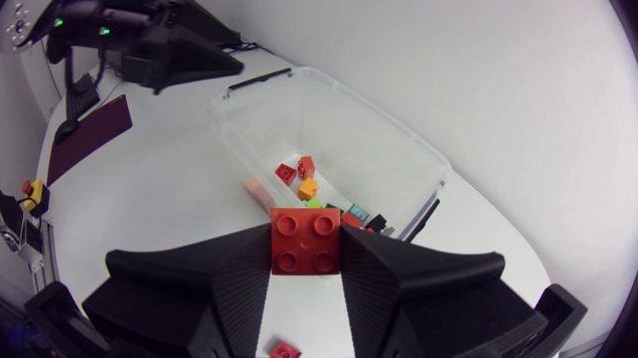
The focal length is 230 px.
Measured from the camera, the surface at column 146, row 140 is 43.0 centimetres away.
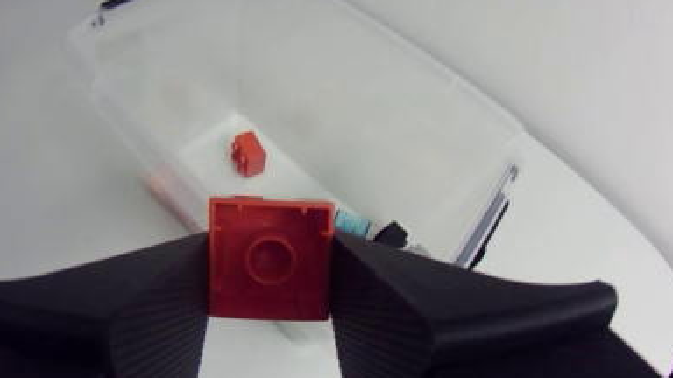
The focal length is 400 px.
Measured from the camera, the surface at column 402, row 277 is 6.8 centimetres away.
